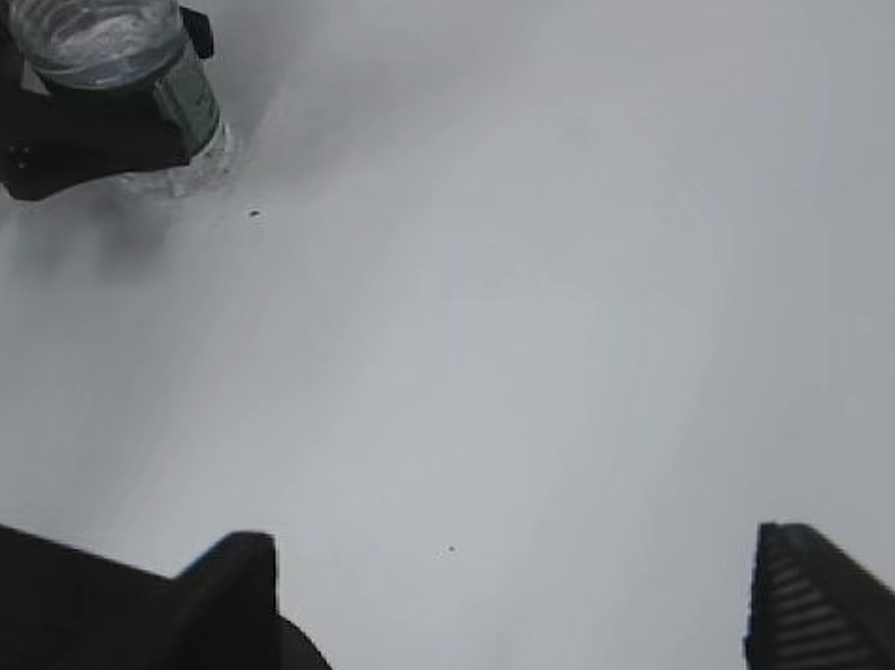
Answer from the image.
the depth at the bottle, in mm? 342 mm
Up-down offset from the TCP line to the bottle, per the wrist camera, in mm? 52 mm up
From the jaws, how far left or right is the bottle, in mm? 148 mm to the left
